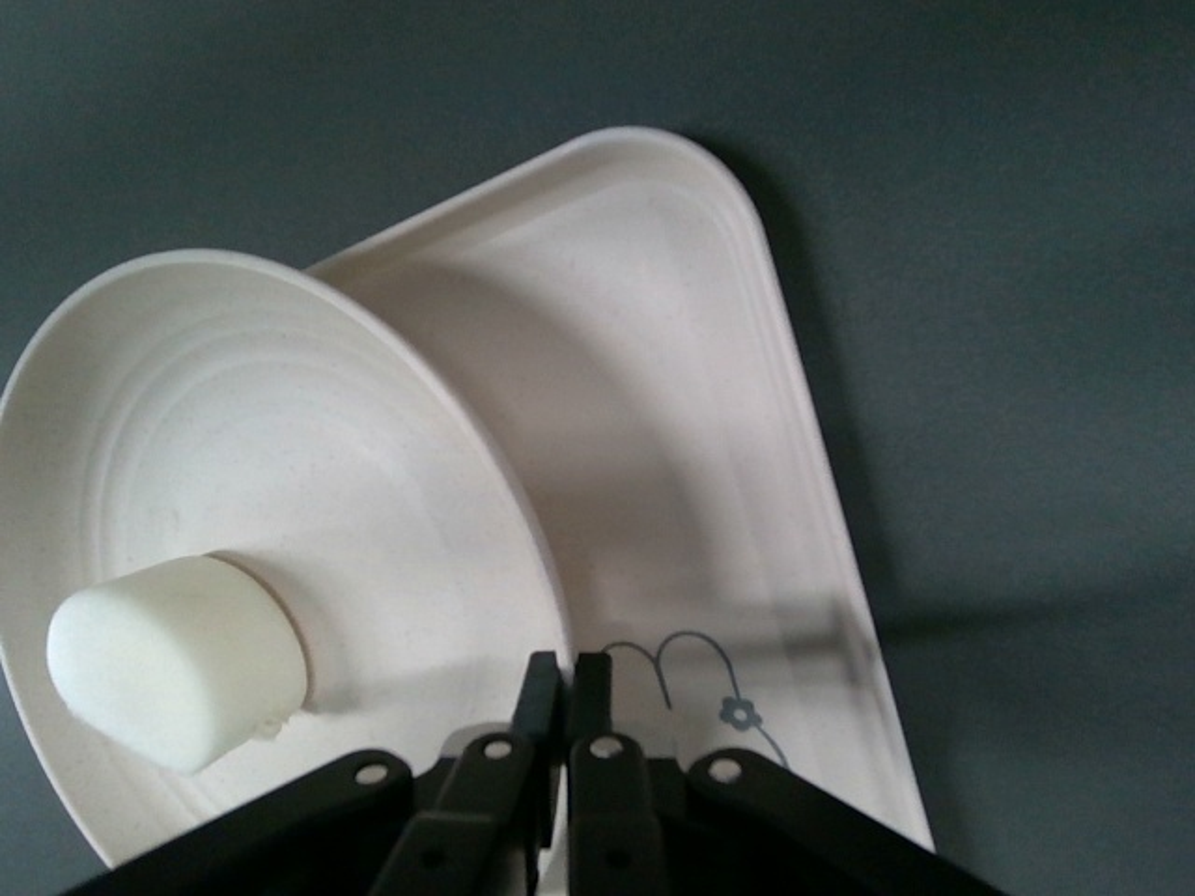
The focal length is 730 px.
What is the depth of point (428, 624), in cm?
18.7
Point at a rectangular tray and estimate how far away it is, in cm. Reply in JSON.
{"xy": [590, 294], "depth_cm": 17.6}
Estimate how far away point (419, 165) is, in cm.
18.9
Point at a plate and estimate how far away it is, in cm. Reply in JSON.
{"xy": [206, 402], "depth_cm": 18.7}
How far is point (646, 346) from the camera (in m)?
0.172
